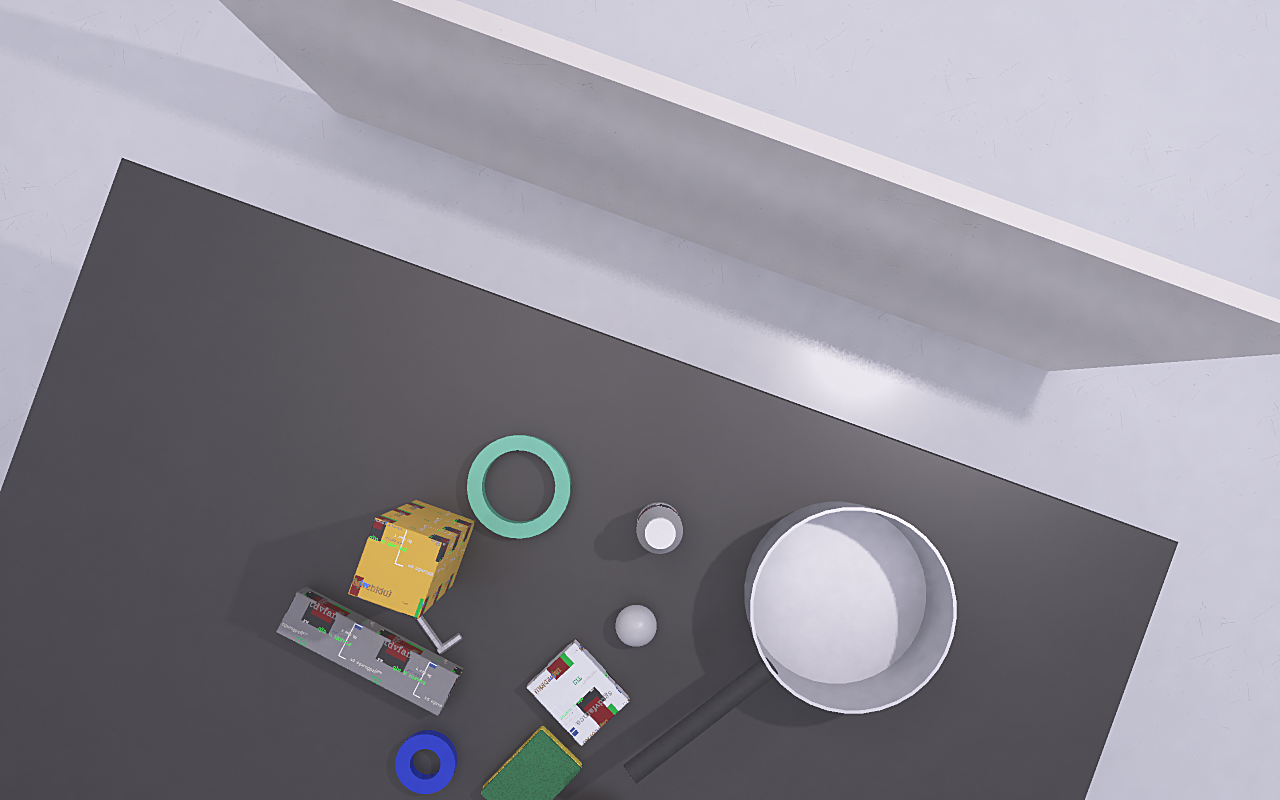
how far the pot at (834, 618) from the box at (370, 650)
1.6 ft
Tell me the distance between the surface at (753, 679) and the surface at (547, 778).
0.8 ft
What is the Euclidean distance between the surface at (839, 411) and the surface at (402, 693)?
3.3 ft
What depth does the camera see the pot at (834, 618) at?
4.7 ft
What's the distance from my viewpoint to the box at (370, 650)?
4.6 ft
